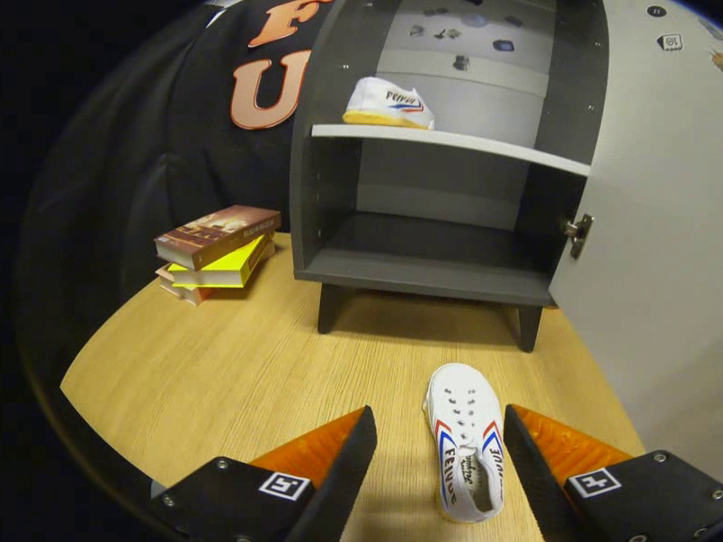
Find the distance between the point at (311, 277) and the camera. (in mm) About 361 millimeters
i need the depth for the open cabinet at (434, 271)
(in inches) About 14.9 inches
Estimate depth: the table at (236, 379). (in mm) About 335 millimeters
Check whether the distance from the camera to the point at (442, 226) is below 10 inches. No
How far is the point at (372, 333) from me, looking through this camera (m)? About 0.426 meters
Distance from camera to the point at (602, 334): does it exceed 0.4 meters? No
